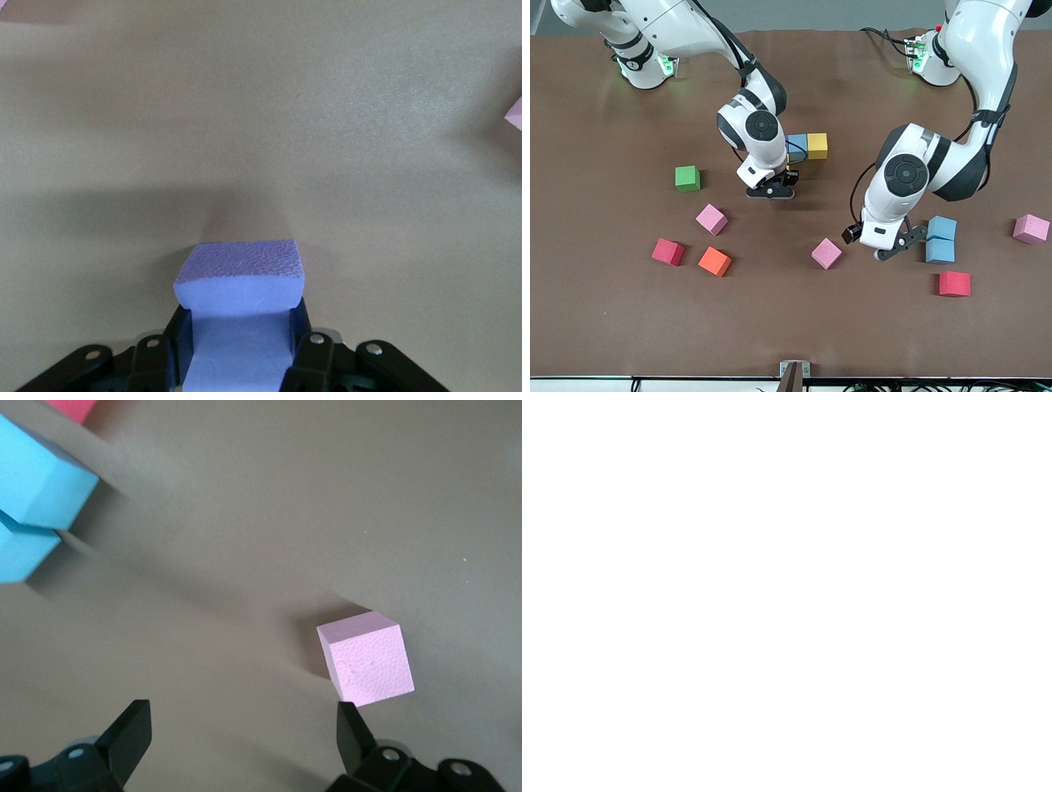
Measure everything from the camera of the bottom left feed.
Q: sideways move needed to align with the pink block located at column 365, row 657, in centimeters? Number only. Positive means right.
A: +9.3
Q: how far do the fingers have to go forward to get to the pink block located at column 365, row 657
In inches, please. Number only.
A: 3.6
